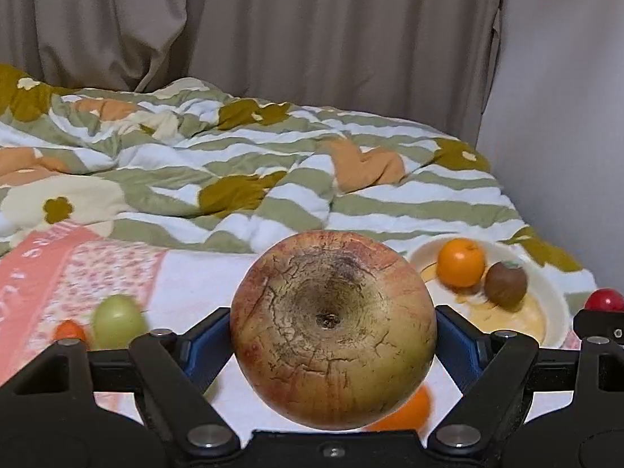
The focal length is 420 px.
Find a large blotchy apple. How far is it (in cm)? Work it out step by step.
Location: (332, 320)
Edges: (240, 284), (424, 376)
Size in the image = sqrt((424 - 240)^2 + (376 - 284)^2) = 206 px
True size: about 6.5 cm
Depth = focal length * true size / size in the image = 420 * 6.5 / 206 = 13.3 cm
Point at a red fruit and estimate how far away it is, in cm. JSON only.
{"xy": [609, 300], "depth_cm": 20.7}
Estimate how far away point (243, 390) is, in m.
0.326
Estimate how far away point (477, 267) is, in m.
0.449
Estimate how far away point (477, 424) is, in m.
0.065
